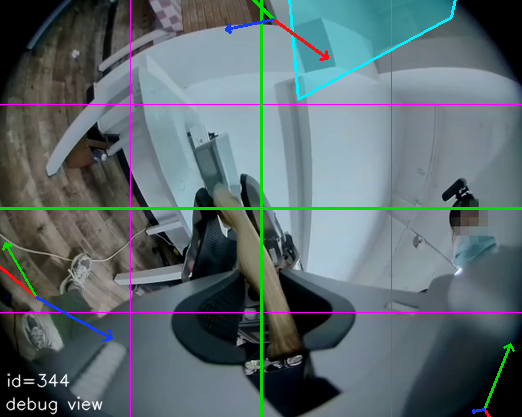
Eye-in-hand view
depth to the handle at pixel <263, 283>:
9.1 cm
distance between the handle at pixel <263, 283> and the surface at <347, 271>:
305.5 cm
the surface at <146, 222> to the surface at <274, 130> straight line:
127.8 cm
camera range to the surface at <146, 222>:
86.0 cm
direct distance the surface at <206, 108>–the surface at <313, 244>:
157.1 cm
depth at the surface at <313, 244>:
133.3 cm
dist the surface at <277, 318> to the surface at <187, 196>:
36.0 cm
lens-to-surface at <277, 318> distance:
7.6 cm
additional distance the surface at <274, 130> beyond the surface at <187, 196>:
50.3 cm
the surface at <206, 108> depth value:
65.7 cm
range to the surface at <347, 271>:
218.4 cm
